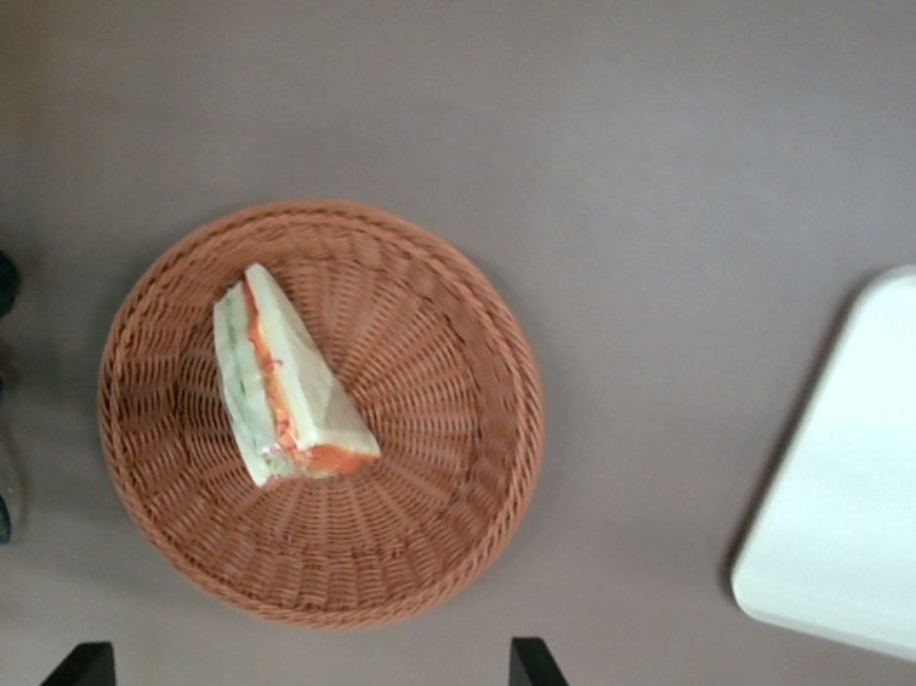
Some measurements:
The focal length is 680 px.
With pixel columns counted from the left edge, is the sandwich's column minus the centre column negative or positive? Negative
Taking rightward in the camera view as positive, is the sideways position of the sandwich minus that of the gripper negative or positive? Negative
